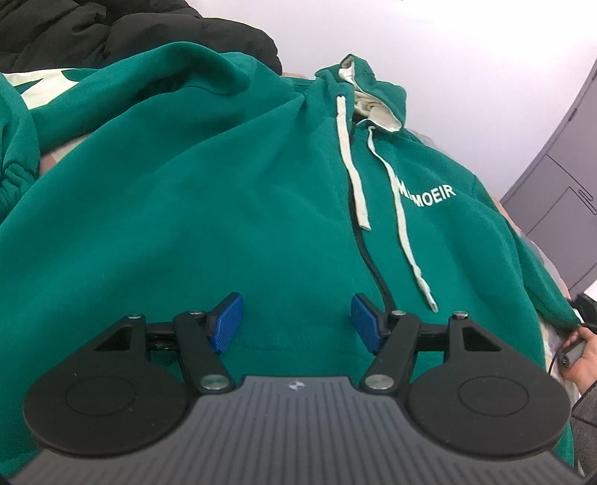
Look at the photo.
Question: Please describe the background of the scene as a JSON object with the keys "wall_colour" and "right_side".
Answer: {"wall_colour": "white", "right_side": "grey panels"}

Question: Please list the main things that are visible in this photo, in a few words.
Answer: Hoodie, black puffy item, gripper, hand, grey panels

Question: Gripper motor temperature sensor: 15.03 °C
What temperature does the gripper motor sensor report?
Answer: The gripper motor sensor reports a temperature of 15.03 °C.

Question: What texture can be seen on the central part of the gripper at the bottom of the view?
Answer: The central part of the gripper has a ribbed texture of parallel ridges.

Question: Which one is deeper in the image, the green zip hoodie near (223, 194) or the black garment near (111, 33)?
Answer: The black garment

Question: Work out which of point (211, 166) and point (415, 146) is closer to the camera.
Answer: Point (211, 166)

